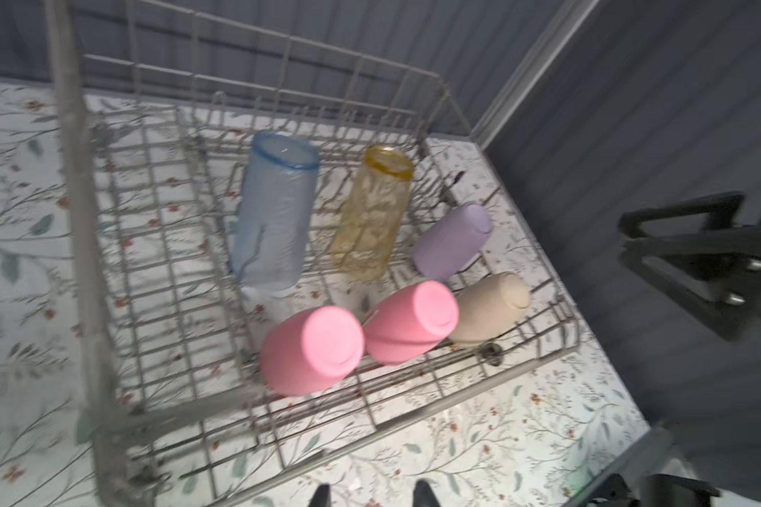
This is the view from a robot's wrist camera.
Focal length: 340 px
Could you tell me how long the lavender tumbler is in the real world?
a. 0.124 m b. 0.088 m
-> a
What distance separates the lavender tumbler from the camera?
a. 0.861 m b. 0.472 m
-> b
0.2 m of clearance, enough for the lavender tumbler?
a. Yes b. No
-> a
